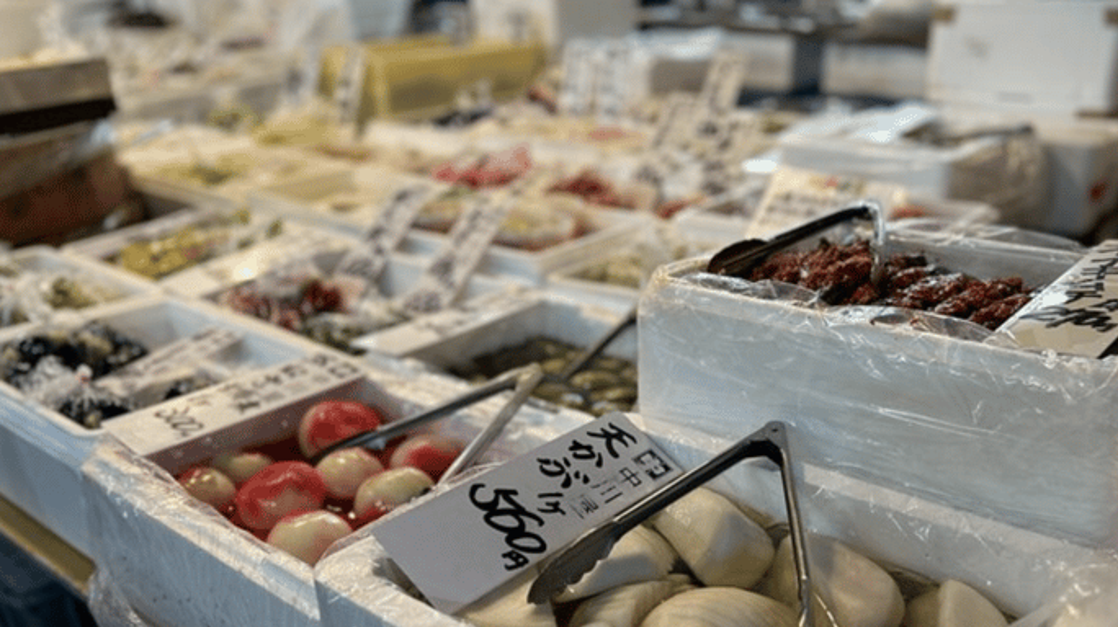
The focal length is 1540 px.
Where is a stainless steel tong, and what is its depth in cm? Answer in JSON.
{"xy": [675, 490], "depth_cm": 84.5}
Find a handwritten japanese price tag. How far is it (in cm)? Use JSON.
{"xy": [522, 511], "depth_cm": 86.5}
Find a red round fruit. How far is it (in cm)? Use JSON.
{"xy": [278, 493], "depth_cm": 101.4}
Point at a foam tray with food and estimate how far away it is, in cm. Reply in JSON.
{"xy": [958, 394], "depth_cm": 82.3}
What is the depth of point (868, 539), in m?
0.884
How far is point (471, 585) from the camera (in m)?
0.826
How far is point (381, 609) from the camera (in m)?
0.796
